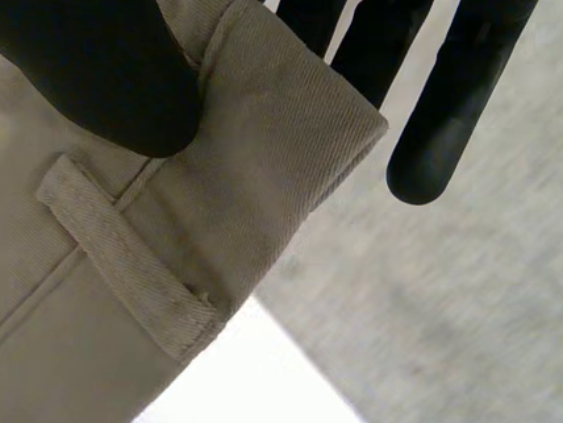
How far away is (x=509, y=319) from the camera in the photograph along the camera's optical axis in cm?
62.5

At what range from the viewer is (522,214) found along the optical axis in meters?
0.605

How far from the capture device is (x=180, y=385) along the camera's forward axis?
50.6 centimetres

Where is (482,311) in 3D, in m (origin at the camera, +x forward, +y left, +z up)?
(0.634, -0.239, -0.119)

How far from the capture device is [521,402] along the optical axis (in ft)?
2.071

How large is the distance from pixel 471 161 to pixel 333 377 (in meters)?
0.334

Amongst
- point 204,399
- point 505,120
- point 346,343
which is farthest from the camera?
point 346,343

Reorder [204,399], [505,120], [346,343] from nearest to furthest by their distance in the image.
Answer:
[204,399]
[505,120]
[346,343]

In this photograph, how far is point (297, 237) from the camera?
70.3 centimetres

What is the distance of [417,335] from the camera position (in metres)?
0.665

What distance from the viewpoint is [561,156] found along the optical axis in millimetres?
584

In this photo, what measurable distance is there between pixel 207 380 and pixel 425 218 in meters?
0.320

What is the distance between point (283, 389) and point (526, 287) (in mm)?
307

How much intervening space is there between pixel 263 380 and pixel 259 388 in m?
0.018

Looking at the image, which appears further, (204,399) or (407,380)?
(407,380)

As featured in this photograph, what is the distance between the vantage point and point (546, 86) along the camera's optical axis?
581mm

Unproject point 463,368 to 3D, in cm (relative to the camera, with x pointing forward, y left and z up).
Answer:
(65.0, -22.1, -19.0)

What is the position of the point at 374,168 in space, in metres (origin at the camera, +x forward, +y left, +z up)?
(0.657, -0.116, 0.055)

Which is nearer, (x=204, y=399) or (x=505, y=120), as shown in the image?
(x=204, y=399)

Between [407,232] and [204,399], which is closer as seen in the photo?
[204,399]

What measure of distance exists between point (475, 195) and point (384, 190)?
10.6 cm

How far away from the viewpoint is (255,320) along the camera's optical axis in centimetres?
69.5

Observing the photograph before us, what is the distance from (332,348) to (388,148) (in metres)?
0.276
